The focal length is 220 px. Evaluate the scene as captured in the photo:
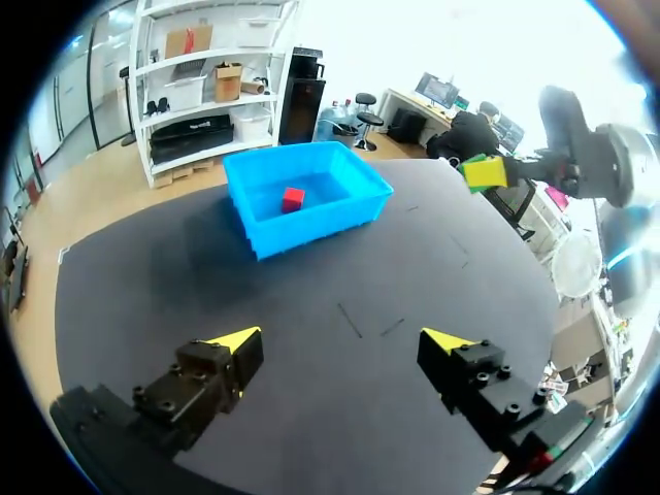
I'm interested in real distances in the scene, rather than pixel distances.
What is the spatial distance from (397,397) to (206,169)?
1.834 metres

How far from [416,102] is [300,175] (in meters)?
2.399

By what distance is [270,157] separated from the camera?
32.8 centimetres

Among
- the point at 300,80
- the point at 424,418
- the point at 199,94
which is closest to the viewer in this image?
the point at 424,418

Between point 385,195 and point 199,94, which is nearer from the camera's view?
point 385,195

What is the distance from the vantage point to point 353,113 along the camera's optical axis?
197.8cm

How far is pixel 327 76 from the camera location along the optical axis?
162.5 centimetres

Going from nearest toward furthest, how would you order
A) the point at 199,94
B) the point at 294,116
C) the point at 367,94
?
the point at 199,94
the point at 294,116
the point at 367,94

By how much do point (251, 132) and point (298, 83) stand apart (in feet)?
1.901

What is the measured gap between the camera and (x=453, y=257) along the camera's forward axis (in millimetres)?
382

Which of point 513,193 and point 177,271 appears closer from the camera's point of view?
point 177,271

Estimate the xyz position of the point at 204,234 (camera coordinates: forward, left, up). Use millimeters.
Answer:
(278, 201, 26)

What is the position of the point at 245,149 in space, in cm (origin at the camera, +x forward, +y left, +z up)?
(152.7, 77.4, 85.3)

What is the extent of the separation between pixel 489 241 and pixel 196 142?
6.005 feet

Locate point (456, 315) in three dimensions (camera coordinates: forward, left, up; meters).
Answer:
(0.300, -0.185, -0.100)

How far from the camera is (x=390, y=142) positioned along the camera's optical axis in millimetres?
2497

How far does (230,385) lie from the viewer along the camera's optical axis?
0.066m

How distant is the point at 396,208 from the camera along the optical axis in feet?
1.383

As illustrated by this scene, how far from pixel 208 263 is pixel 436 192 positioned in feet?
1.769

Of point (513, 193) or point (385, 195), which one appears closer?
point (385, 195)

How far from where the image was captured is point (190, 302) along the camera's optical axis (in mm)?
216

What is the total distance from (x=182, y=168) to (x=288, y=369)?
1.763 meters

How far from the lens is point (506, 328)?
0.309m
